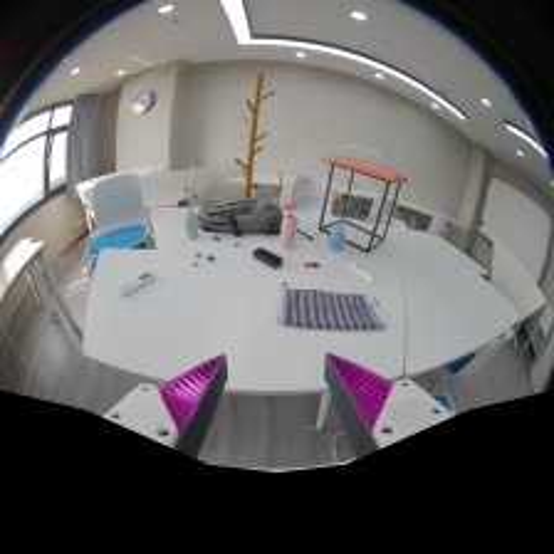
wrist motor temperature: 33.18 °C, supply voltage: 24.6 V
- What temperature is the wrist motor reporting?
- 33.18 °C
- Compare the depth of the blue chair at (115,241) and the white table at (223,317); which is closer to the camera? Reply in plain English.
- The white table is closer to the camera.
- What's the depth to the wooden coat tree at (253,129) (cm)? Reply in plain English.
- About 128.5 cm from the camera.
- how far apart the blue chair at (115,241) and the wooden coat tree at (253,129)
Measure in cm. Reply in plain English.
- It's about 119.7 cm.
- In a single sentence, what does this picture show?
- It shows a wide-angle view from a gripper facing a white table with assorted objects on it, in a room with pale walls and ceiling lights.
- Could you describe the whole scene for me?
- A two-fingered gripper with magenta pads reaches toward a white table in a bright room. On the table are a grey bag, a striped folded cloth, some bottle-like objects, small colourful pieces and a black-framed stand with a reddish top. Behind it are a wooden coat stand, pale walls, and a chair with a blue seat near a window.
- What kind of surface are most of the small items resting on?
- A white tabletop
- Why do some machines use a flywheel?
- A flywheel stores rotational energy and helps keep a machine's speed steady.
